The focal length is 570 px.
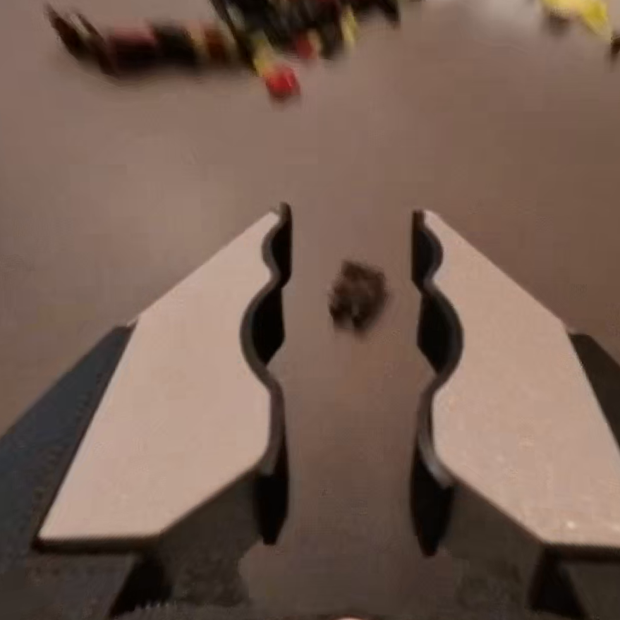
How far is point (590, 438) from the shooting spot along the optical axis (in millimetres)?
74

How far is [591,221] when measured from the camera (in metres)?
0.214

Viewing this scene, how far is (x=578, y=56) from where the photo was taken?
259 millimetres

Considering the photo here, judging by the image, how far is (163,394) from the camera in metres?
0.084

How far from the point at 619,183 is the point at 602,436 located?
185 millimetres

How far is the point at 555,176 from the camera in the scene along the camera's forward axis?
227 millimetres

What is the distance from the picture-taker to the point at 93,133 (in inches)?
11.12

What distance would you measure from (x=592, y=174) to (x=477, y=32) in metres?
0.107

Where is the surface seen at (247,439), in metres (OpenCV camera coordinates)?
(-0.008, 0.017, 0.077)

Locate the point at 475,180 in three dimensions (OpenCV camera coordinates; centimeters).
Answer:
(7.1, -5.5, 23.3)

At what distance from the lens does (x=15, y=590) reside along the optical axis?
64mm

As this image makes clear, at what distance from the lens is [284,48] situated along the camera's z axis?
0.293 metres

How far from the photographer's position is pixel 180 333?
3.71 inches

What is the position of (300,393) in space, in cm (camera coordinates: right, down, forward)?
(-0.2, 2.8, 20.0)
